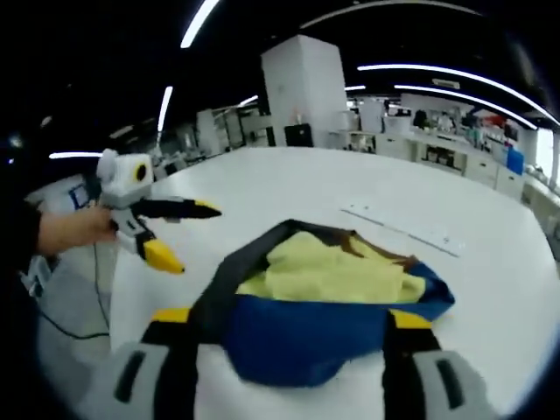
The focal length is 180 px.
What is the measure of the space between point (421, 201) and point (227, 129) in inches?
237.63

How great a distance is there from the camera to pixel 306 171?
0.695 meters

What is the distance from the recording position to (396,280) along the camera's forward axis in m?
0.170

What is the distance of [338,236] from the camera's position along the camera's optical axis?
32.4 centimetres

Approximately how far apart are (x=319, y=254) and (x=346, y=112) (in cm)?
264.2

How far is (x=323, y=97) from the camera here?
8.111ft

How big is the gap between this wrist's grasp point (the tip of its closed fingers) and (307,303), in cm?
5.3

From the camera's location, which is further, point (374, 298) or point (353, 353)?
point (374, 298)

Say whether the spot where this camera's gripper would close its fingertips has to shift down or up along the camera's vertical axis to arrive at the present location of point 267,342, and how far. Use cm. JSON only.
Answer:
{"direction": "down", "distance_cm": 5.6}

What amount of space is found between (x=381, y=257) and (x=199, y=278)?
0.302 metres

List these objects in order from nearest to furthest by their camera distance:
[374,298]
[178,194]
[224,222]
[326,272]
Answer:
[374,298]
[326,272]
[224,222]
[178,194]

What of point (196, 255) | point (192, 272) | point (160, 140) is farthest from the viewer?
point (160, 140)

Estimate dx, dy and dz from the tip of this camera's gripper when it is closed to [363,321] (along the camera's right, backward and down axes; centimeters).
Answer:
(6.0, -1.8, 3.6)

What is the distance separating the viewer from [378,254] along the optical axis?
0.272m

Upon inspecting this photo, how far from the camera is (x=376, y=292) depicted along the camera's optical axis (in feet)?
0.558

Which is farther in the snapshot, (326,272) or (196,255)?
(196,255)

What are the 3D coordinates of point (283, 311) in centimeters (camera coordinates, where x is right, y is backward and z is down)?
(-0.4, -16.8, 8.6)

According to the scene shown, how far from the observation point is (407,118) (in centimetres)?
163.1

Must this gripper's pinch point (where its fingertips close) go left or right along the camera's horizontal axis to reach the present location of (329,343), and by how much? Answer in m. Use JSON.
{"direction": "right", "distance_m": 0.025}

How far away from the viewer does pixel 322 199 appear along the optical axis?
475 millimetres

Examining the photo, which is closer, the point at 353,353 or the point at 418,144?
the point at 353,353

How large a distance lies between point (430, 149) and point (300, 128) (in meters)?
3.390

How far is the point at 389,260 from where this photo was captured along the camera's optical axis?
257 millimetres

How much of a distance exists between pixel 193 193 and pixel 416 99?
19.950ft

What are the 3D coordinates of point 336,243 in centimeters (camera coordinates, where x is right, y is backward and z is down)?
(8.5, -31.1, 3.4)

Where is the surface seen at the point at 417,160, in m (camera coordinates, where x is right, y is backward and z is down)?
(1.965, -2.151, -0.965)

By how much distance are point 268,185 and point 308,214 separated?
0.266 meters
